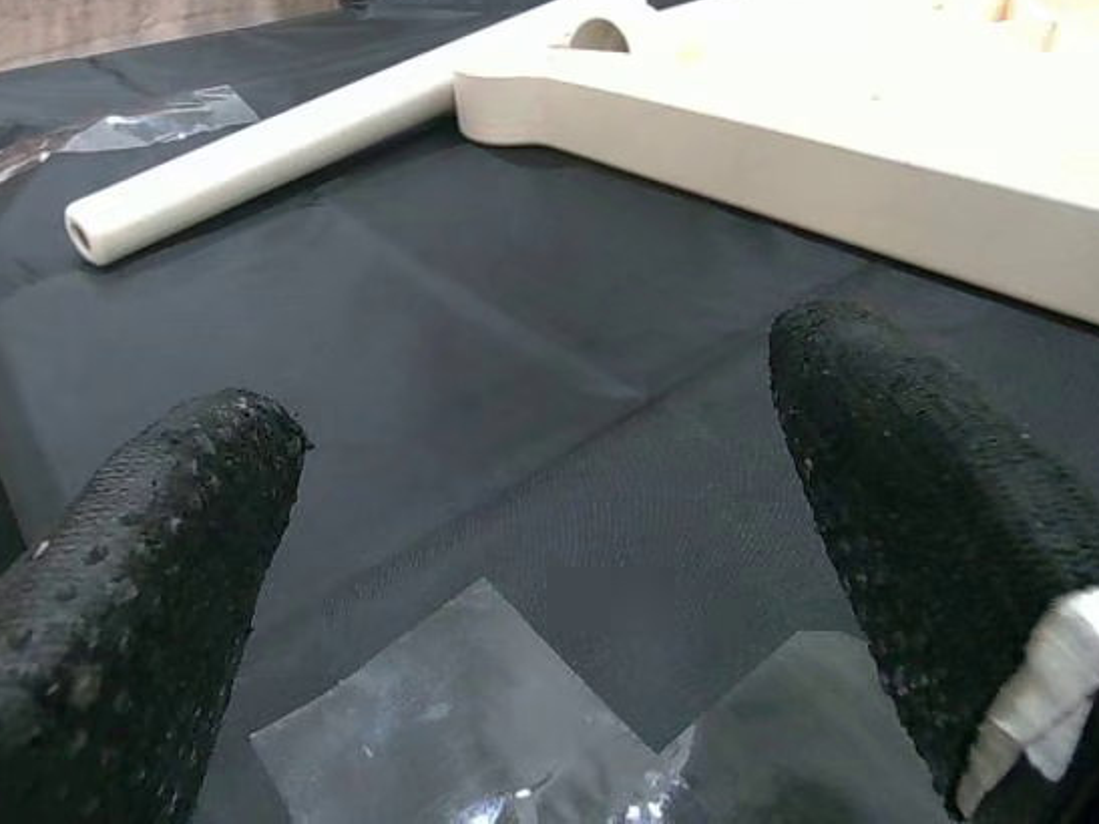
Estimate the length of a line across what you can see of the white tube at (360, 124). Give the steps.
Real size ≈ 2.9 cm
Edge pixels: (344, 88), (370, 145)
Apparent size = sqrt((370 - 344)^2 + (145 - 88)^2) = 63 px
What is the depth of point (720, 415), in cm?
21.8
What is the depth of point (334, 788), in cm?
13.7
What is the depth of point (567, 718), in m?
0.146
